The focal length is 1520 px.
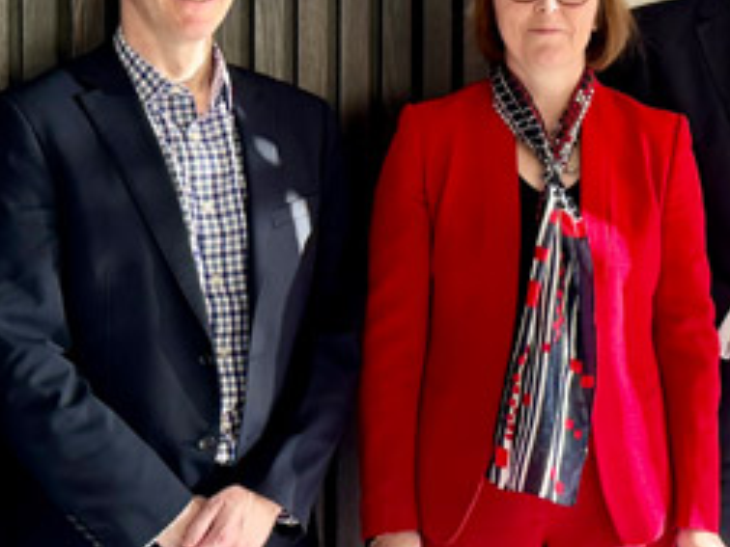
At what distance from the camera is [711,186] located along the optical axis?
10.6ft

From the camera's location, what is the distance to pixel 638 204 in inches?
119

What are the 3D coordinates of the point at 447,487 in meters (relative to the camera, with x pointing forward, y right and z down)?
(2.98, 0.16, 0.42)

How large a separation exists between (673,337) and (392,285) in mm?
575

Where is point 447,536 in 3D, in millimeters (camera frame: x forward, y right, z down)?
(2970, 162, 509)

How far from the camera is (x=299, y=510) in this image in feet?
10.0

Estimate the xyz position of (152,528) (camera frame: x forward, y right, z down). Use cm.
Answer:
(287, -38, 46)

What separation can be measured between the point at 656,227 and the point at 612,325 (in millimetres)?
223

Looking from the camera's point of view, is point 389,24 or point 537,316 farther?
point 389,24

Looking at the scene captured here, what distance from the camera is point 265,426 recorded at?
10.1ft

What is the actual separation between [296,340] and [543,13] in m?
0.83

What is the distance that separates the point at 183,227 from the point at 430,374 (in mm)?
558

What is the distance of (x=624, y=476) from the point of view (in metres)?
2.93

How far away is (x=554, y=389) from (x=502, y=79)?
658mm

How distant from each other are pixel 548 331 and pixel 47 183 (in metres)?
1.00

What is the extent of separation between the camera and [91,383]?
3019 mm

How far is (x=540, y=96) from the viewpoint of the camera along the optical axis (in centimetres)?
310

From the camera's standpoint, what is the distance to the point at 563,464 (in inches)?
114

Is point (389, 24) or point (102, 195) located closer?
point (102, 195)

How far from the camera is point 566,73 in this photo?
3080 millimetres

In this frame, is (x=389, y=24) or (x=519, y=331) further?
(x=389, y=24)
